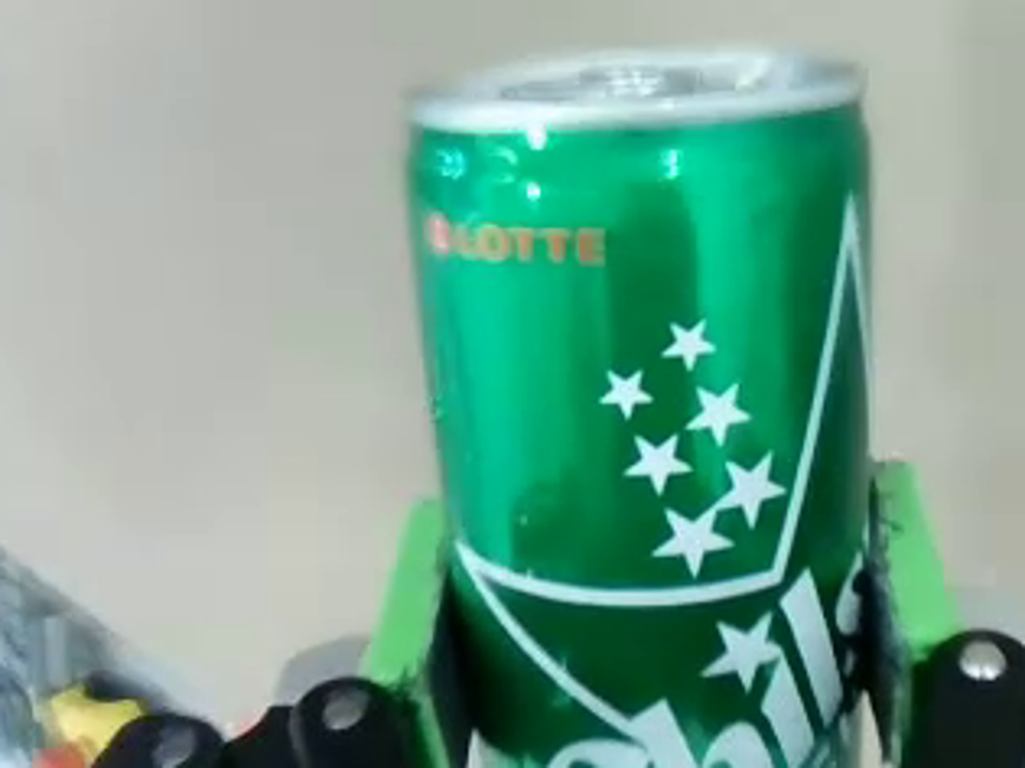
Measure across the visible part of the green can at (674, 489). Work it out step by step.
Actual size ≈ 4.5 cm
Endpoints: (444, 489), (863, 489)
Size in the image = 863 - 444 = 419 px
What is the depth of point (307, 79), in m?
0.32
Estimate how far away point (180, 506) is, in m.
0.41
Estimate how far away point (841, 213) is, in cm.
11.7
